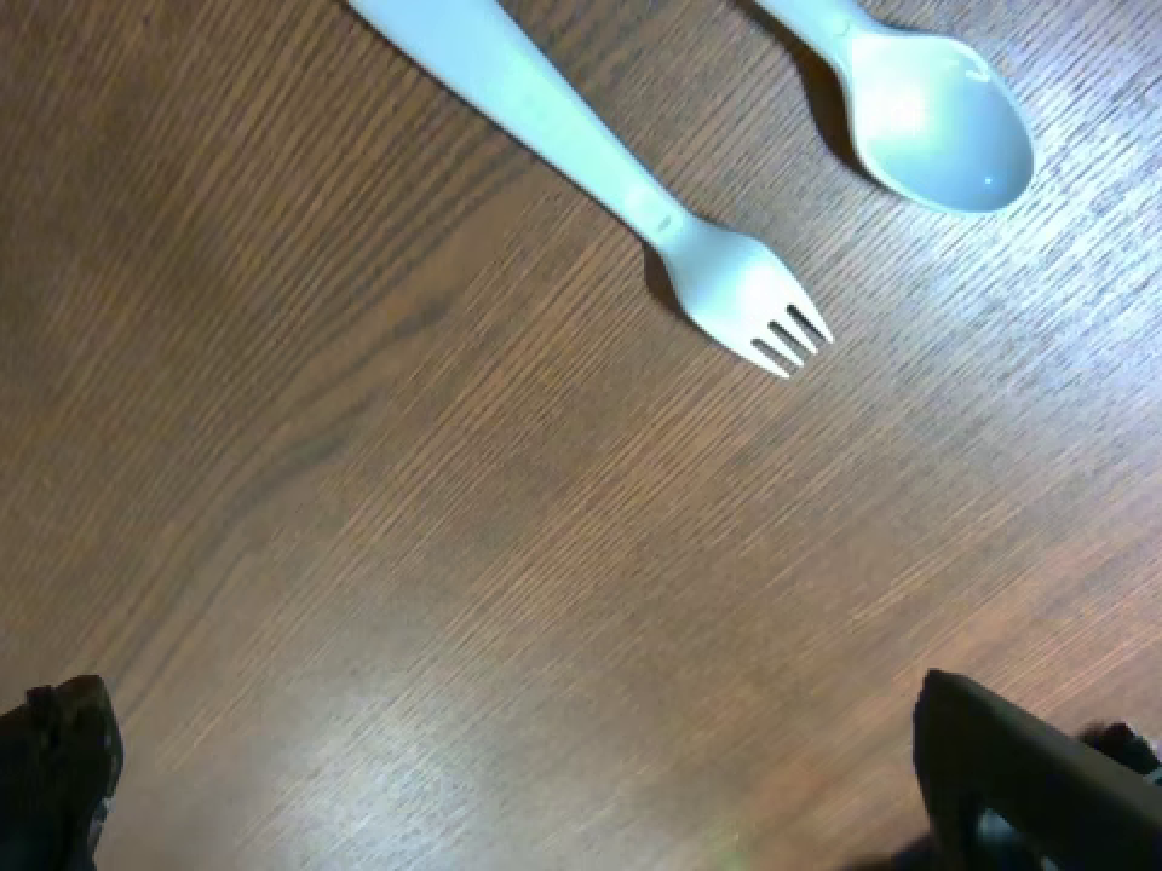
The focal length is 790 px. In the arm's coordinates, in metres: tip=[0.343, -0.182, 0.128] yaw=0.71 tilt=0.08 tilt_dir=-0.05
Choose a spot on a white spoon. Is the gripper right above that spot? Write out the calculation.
White spoon: pixel (942, 136)
Where the gripper would land: (471, 329)
Offset right in the image: about 0.115 m
Offset up in the image: about 0.052 m
Image right, in the arm's axes = (cos(yaw), sin(yaw)) = (cos(0.71), sin(0.71)) = (0.758, 0.652)
Image up, in the arm's axes = (-sin(yaw), cos(yaw)) = (-0.652, 0.758)
Move = offset right * image right + offset up * image up = 0.115 * (0.758, 0.652) + 0.052 * (-0.652, 0.758) = (0.053, 0.114) m
Target = tip + move = (0.343, -0.182) + (0.053, 0.114) = (0.396, -0.068) m
Distance to move = sqrt(0.053^2 + 0.114^2) = 0.126 m
Lined up (within 0.02 m)? 0.126 >= 0.02, so no
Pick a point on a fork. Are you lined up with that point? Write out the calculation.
Fork: pixel (741, 298)
Where the gripper would land: (471, 329)
Offset right in the image: about 0.071 m
Offset up in the image: about 0.012 m
Image right, in the arm's axes = (cos(yaw), sin(yaw)) = (cos(0.71), sin(0.71)) = (0.758, 0.652)
Image up, in the arm's axes = (-sin(yaw), cos(yaw)) = (-0.652, 0.758)
Move = offset right * image right + offset up * image up = 0.071 * (0.758, 0.652) + 0.012 * (-0.652, 0.758) = (0.046, 0.055) m
Target = tip + move = (0.343, -0.182) + (0.046, 0.055) = (0.389, -0.127) m
Distance to move = sqrt(0.046^2 + 0.055^2) = 0.072 m
Lined up (within 0.02 m)? 0.072 >= 0.02, so no
